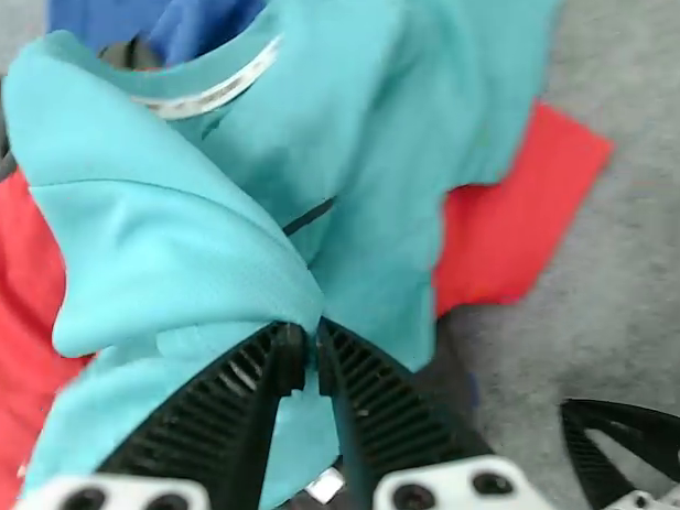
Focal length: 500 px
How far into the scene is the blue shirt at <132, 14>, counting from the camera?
approximately 286 millimeters
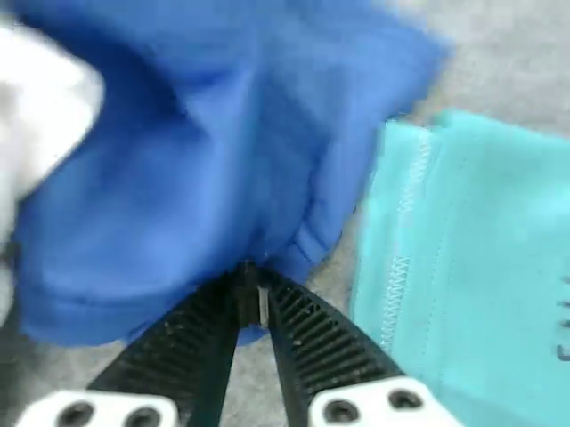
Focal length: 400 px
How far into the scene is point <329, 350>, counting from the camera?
approximately 89 millimeters
